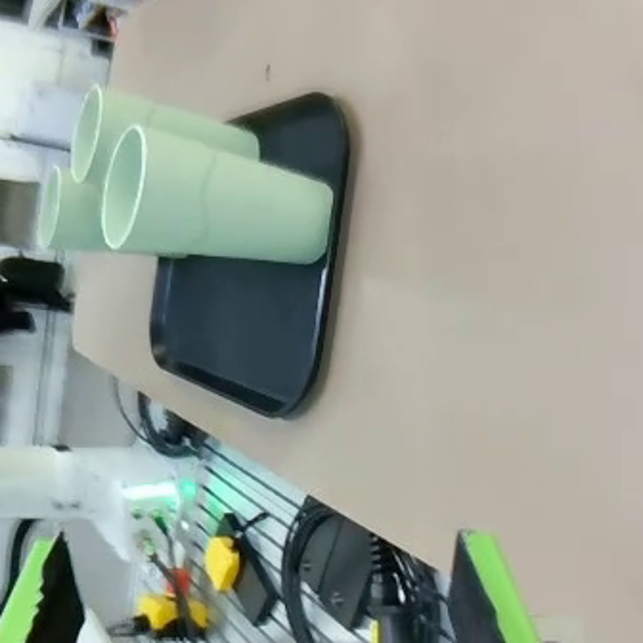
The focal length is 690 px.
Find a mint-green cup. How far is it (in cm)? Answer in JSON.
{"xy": [180, 198], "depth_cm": 44.0}
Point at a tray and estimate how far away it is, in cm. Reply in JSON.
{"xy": [236, 326], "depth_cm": 64.0}
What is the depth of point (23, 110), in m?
3.979
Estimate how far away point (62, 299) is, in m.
4.173
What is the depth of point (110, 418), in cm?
365.9
